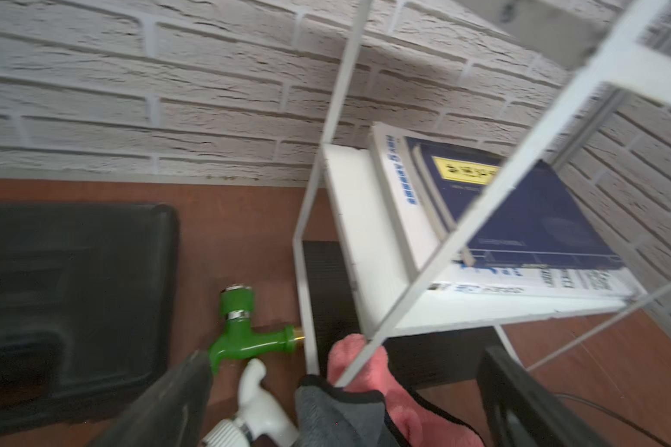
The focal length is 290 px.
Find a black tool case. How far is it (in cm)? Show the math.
Pixel: (50, 296)
Edges: (57, 202), (57, 422)
Span in the image = 422 - 202 = 220 px
Physical span ~ 17.8 cm
Depth = focal length * physical span / span in the image = 290 * 17.8 / 220 = 23.5 cm
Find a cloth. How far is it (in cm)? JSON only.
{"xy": [342, 412], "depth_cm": 20.5}
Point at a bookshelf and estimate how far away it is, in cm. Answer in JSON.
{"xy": [365, 233], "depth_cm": 24.4}
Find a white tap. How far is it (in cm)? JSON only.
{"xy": [259, 404], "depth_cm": 26.4}
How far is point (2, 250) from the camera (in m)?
0.24
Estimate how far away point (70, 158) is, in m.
0.41
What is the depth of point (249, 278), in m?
0.37
